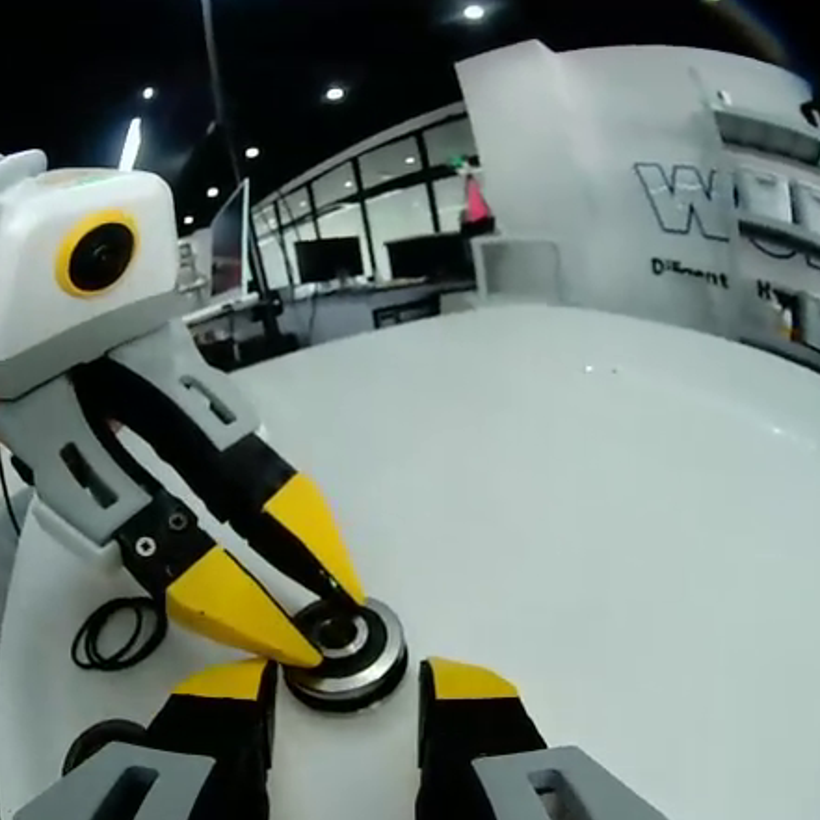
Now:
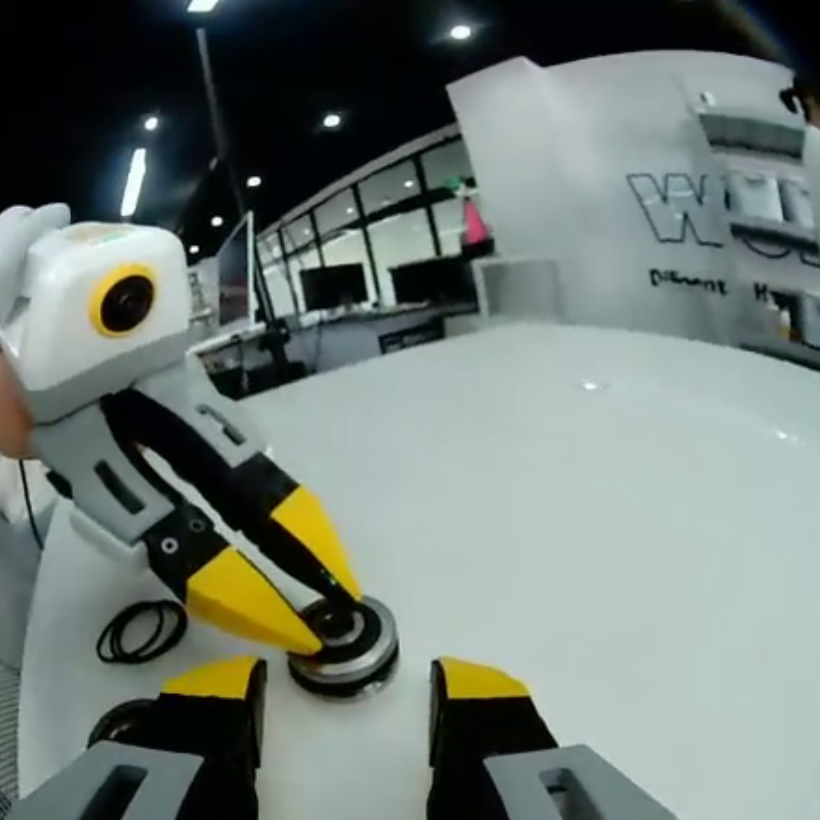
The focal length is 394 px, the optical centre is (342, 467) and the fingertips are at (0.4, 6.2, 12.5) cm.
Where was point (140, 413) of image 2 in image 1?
[116, 387]
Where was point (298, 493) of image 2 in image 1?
[295, 481]
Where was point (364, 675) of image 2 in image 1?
[368, 691]
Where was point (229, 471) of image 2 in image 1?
[217, 454]
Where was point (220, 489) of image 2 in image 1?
[206, 476]
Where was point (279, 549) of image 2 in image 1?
[273, 545]
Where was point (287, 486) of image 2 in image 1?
[283, 472]
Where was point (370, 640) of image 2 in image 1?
[375, 651]
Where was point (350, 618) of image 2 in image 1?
[352, 624]
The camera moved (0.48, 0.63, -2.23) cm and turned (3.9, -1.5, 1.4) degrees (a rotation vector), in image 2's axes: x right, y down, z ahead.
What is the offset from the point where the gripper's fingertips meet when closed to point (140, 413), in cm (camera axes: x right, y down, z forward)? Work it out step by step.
In image 1: (116, 387)
Lens distortion: too large to triangulate
Depth by eye ≈ 14.5 cm
Right of the camera ≈ -8.3 cm
Down from the camera ≈ -2.2 cm
From the fingertips = (right, down, depth) − fingertips = (-8.3, -2.2, 14.5) − (0.4, 6.2, 12.5) = (-8.7, -8.4, 2.0) cm
Between the fingers? no
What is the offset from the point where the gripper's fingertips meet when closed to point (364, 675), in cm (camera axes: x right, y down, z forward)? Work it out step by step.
In image 1: (368, 691)
Lens distortion: too large to triangulate
Depth by eye ≈ 12.4 cm
Right of the camera ≈ 0.8 cm
Down from the camera ≈ 7.3 cm
From the fingertips = (right, down, depth) − fingertips = (0.8, 7.3, 12.4) − (0.4, 6.2, 12.5) = (0.4, 1.1, -0.1) cm
Between the fingers? maybe
